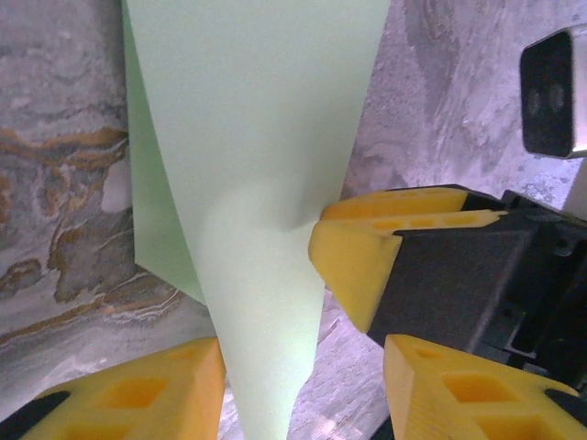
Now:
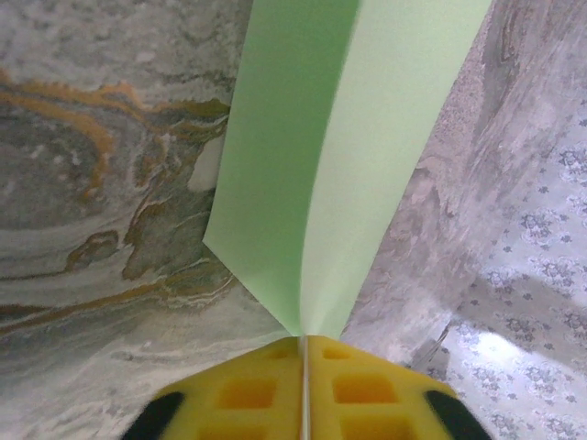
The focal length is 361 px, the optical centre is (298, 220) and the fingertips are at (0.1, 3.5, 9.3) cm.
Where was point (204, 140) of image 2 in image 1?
[107, 165]
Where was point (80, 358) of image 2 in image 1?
[31, 381]
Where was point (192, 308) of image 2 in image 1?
[142, 321]
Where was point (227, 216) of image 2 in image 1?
[150, 233]
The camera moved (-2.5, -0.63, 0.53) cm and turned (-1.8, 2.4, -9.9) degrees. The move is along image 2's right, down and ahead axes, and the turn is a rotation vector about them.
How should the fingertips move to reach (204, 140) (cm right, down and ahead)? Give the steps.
Match in image 1: (107, 165)
Lens distortion: small
With the camera's turn undone = (107, 165) rotated by (1.8, -2.4, 9.9) degrees = (100, 118)
Disparity in x = 100 - 204 = -104 px
Pixels from centre = 100 - 298 = -198 px
Depth = (focal length * move right - pixels from centre * move ahead) / disparity = (361 * (-2.5) - (-198) * 0.53) / (-104) = (-902.5 - (-104.94)) / (-104) = -797.56 / (-104) = 7.7 cm
Right of the camera = (x - centre x) * depth / focal length = (204 - 298) * 7.7 / 361 = -2.0 cm
Down from the camera = (y - centre y) * depth / focal length = (140 - 220) * 7.7 / 361 = -1.7 cm
From the fingertips = (right, down, depth) - fingertips = (-2.0, -1.7, 7.7) - (0.1, 3.5, 9.3) = (-2.1, -5.2, -1.6) cm
Would the fingertips close on that exact spot? no
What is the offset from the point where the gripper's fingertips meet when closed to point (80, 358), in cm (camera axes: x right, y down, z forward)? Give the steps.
Match in image 1: (31, 381)
Lens distortion: small
With the camera's turn undone = (31, 381) rotated by (1.8, -2.4, 9.9) degrees = (-13, 322)
Disparity in x = -13 - 80 = -93 px
Pixels from centre = -13 - 298 = -311 px
Depth = (focal length * move right - pixels from centre * move ahead) / disparity = (361 * (-2.5) - (-311) * 0.53) / (-93) = (-902.5 - (-164.83)) / (-93) = -737.67 / (-93) = 7.9 cm
Right of the camera = (x - centre x) * depth / focal length = (80 - 298) * 7.9 / 361 = -4.8 cm
Down from the camera = (y - centre y) * depth / focal length = (358 - 220) * 7.9 / 361 = 3.0 cm
From the fingertips = (right, down, depth) - fingertips = (-4.8, 3.0, 7.9) - (0.1, 3.5, 9.3) = (-4.9, -0.5, -1.4) cm
Would the fingertips close on that exact spot? maybe
